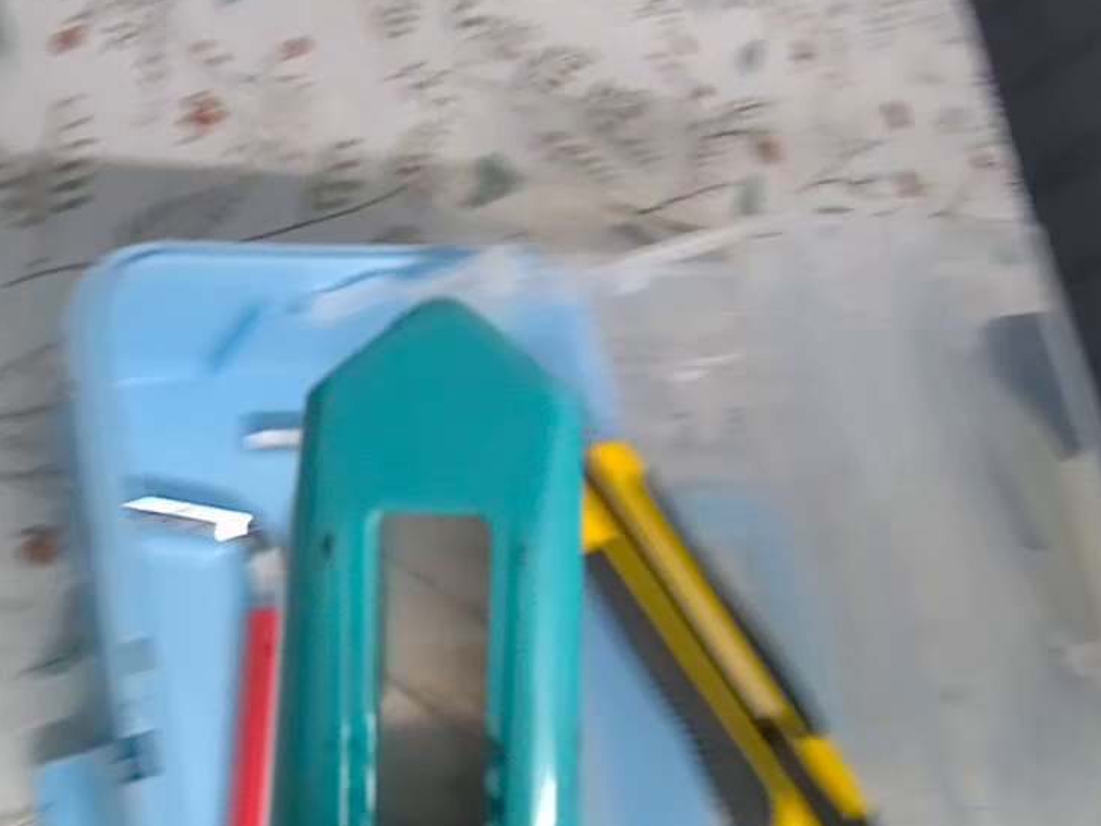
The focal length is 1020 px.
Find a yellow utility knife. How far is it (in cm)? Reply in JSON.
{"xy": [786, 785], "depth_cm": 27.9}
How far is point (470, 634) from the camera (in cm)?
8.3
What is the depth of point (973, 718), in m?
0.462
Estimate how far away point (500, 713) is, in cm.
8.3
